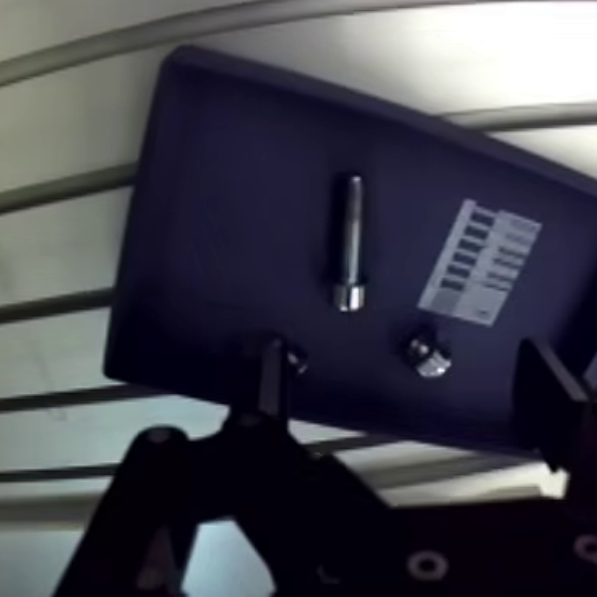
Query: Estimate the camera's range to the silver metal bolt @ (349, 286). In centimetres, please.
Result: 23.0 cm.
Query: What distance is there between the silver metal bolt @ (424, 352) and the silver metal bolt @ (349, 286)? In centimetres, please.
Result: 4.6 cm.
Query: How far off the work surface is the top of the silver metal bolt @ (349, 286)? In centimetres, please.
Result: 2.1 cm.
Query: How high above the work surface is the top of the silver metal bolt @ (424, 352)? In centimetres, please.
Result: 2.5 cm.
